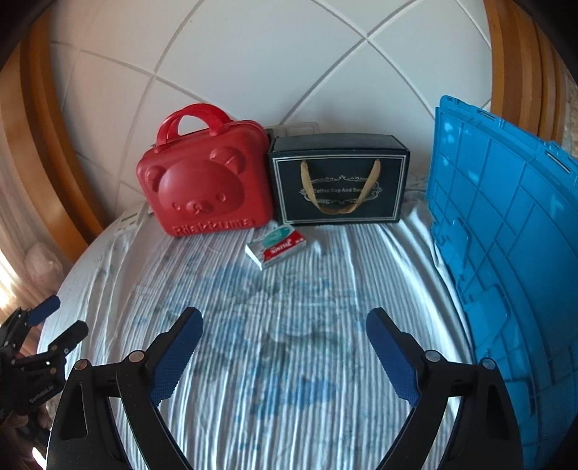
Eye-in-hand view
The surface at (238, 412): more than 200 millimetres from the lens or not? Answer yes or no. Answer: yes
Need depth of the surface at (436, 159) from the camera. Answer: 275 millimetres
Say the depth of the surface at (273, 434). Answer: 212 millimetres
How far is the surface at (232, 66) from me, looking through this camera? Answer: 427 millimetres
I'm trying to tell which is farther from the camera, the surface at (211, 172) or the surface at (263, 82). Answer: the surface at (263, 82)
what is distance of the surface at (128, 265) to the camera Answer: 469 millimetres
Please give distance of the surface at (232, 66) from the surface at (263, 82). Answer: 98 millimetres
